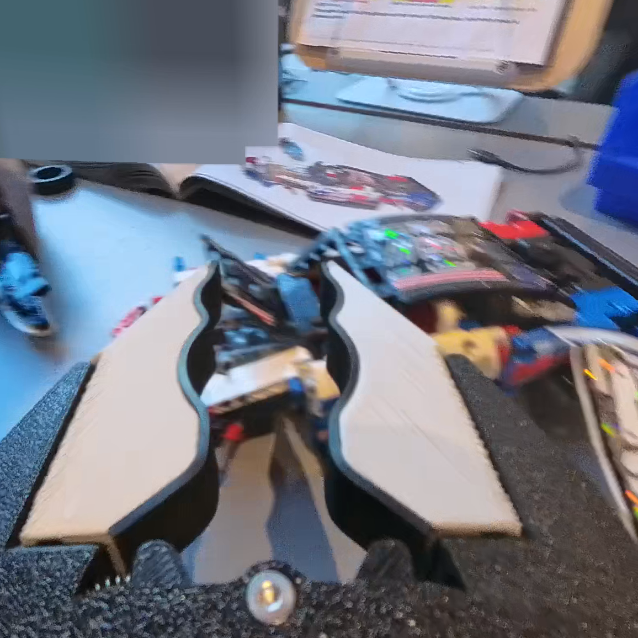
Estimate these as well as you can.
Question: Check whether point (80, 372) lies at a greater depth than point (524, 608). Reply YES or NO.
Answer: YES

Question: Tell me the distance between the camera and point (56, 439). Reply in plain English.
Answer: 2.8 in.

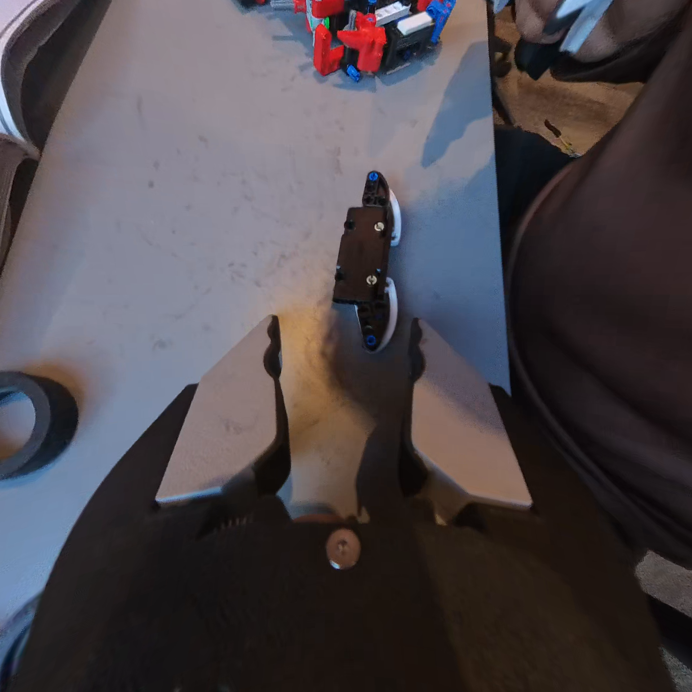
Question: Check whether point (242, 402) lies at a greater depth than point (252, 308). Reply YES or NO.
Answer: NO

Question: Tell me the distance between the camera and point (572, 249). Reply in plain English.
Answer: 7.9 in.

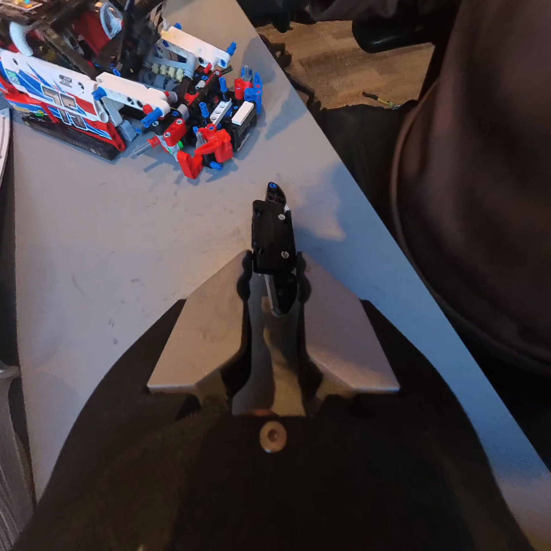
Question: Tell me the distance between the camera and point (361, 337). Reply in plain English.
Answer: 3.1 in.

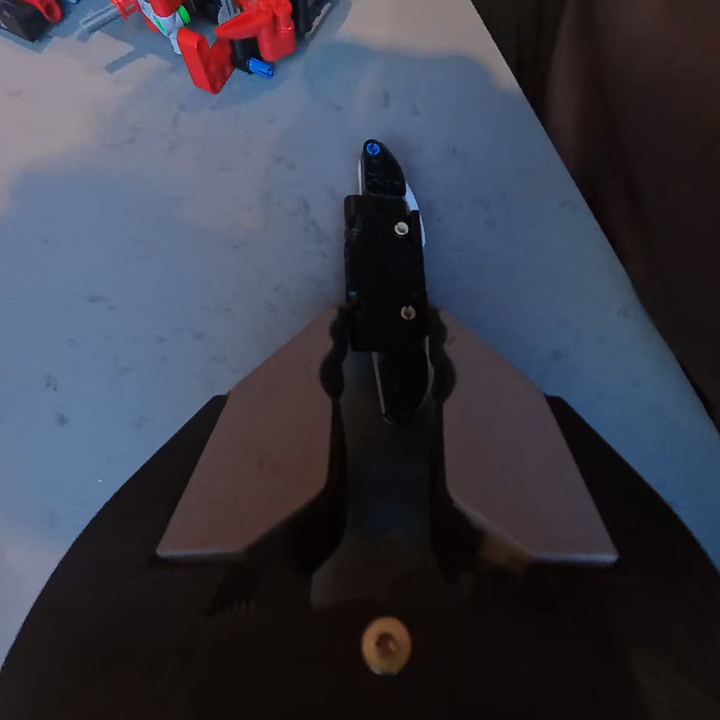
Question: Tell me the distance between the camera and point (130, 132). Reply in plain English.
Answer: 6.8 in.

